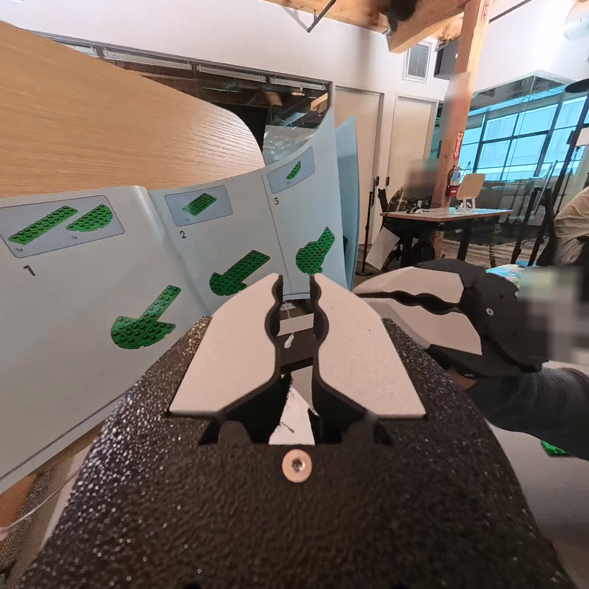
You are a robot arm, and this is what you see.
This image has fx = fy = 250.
Now determine: the spot at (531,36) or the spot at (259,290), which is farther from the camera? The spot at (531,36) is farther.
Could you check which is nearer to the camera, the spot at (521,45) or the spot at (7,333)? The spot at (7,333) is closest.
I'd like to know the distance between the spot at (167,43) and the spot at (374,15). Roughly is fine. Best guess: 2.8 meters.
